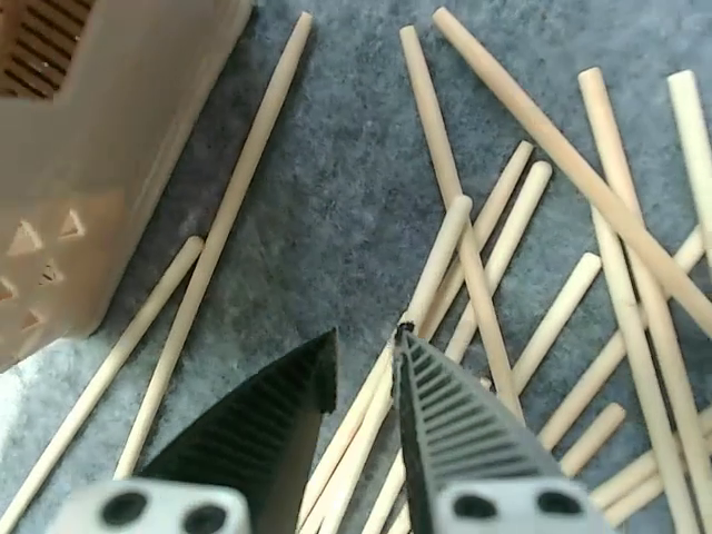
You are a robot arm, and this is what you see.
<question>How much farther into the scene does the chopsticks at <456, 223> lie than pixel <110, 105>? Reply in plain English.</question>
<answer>The distance from the camera to the chopsticks at <456, 223> minus the distance to pixel <110, 105> comes out to 2.8 centimeters.</answer>
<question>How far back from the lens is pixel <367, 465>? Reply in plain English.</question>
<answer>Seen from the camera, pixel <367, 465> lies at a depth of 17.3 centimeters.</answer>
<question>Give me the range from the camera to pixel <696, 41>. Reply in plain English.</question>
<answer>The photo places pixel <696, 41> at a depth of 12.6 centimeters.</answer>
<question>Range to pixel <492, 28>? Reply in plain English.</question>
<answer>Pixel <492, 28> sits 13.4 centimeters from the camera.</answer>
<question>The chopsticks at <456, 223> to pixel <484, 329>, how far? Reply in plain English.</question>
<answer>The distance from the chopsticks at <456, 223> to pixel <484, 329> is 3.3 centimeters.</answer>
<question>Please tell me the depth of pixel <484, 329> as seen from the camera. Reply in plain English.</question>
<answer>The z-distance from the camera to pixel <484, 329> is 15.0 centimeters.</answer>
